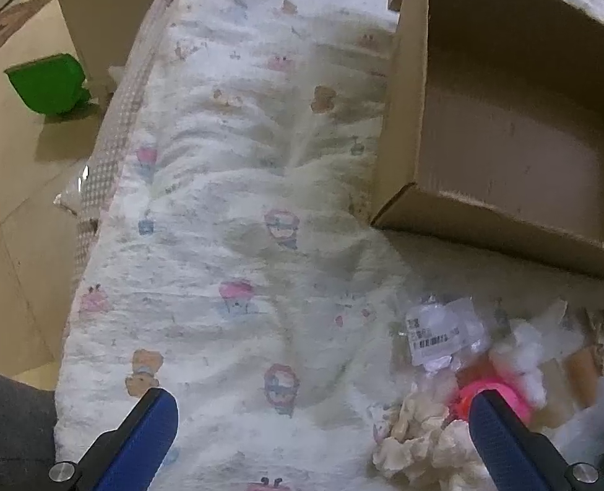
depth check: the tagged plastic bag vs the point at <103, 200>, which is farther The point at <103, 200>
how far is it the point at <350, 35> to the point at <203, 387> Approx. 35.1 centimeters
which one is more distant the point at <567, 187> or the point at <292, 8> The point at <292, 8>
Find a green bin. Give the pixel, then the depth in cm. <50, 83>, 82.1 centimeters
